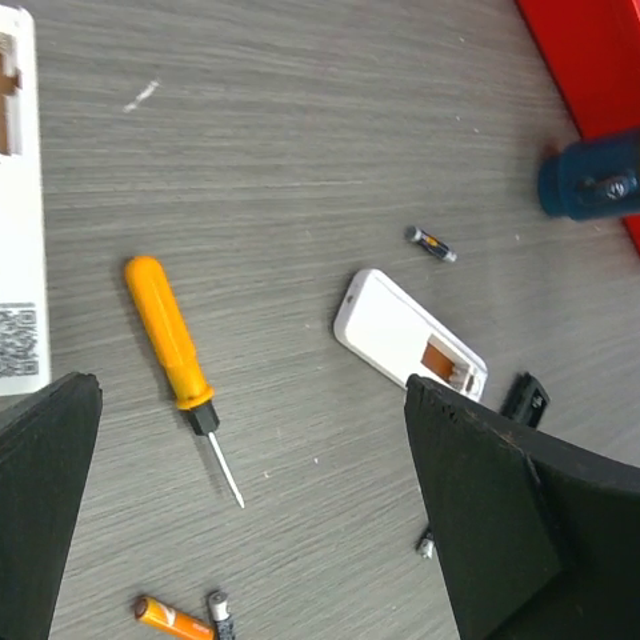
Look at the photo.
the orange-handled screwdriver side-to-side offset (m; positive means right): -0.04
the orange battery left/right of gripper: left
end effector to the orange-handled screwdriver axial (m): 0.06
